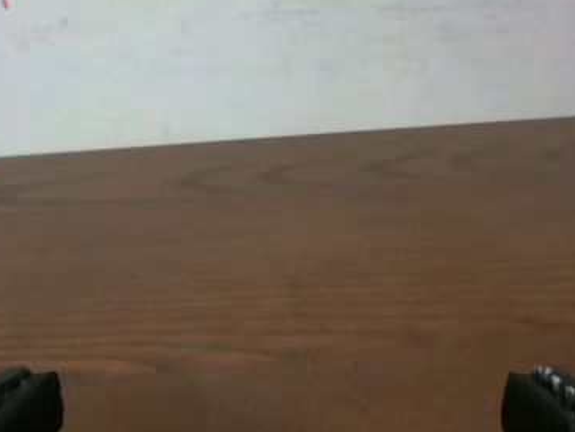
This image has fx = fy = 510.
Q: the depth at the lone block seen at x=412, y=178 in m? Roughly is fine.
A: No lone block in view, so I can't say.
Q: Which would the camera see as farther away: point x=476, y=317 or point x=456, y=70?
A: Point x=456, y=70
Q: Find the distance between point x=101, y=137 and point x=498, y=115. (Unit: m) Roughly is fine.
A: 0.48 m
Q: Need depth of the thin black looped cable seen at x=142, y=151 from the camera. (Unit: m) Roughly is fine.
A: This photo doesn't show any thin black looped cable.
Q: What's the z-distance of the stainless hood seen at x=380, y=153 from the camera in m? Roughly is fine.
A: I don't see a stainless hood.
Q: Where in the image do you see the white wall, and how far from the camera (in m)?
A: x=282, y=27, 0.55 m
